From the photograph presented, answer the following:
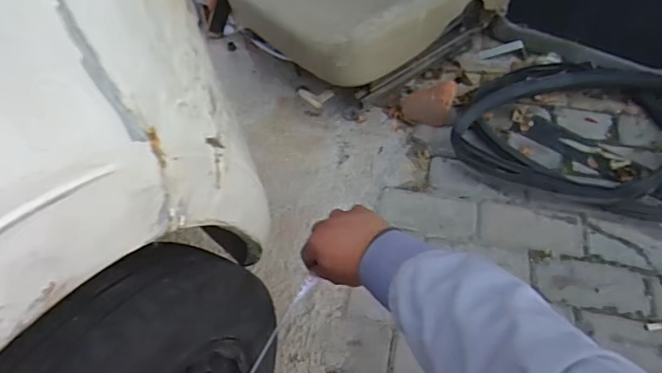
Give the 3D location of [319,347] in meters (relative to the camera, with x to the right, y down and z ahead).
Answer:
(-0.020, 0.281, 0.812)

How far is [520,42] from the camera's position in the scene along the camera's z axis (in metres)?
1.223

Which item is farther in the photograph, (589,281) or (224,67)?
(224,67)

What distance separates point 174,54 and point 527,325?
0.320 m

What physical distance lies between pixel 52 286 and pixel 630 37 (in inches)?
49.92

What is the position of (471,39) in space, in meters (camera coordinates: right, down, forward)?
(0.382, -0.401, 1.268)

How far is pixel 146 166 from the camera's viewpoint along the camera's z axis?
0.287 metres

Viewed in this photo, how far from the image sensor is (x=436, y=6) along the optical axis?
97.1 cm

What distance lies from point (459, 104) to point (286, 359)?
2.340ft

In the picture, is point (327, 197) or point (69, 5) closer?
point (69, 5)

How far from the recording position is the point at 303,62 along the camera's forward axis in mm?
1037

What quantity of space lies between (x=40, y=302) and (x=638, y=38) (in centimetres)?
128.0

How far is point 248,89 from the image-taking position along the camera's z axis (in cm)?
123.1

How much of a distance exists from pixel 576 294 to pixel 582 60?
0.633 meters

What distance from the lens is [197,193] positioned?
35.3 cm

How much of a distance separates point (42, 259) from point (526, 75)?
114.0 cm

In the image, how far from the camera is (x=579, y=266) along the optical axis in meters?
0.860

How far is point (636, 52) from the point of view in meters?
1.097

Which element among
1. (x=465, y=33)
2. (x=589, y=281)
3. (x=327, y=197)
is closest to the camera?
(x=589, y=281)

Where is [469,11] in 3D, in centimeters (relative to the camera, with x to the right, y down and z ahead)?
(33.8, -42.8, 113.4)

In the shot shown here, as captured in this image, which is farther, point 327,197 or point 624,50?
point 624,50

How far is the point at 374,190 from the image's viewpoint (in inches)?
39.67

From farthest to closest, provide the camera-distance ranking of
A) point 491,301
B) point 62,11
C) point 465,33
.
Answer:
point 465,33 → point 491,301 → point 62,11
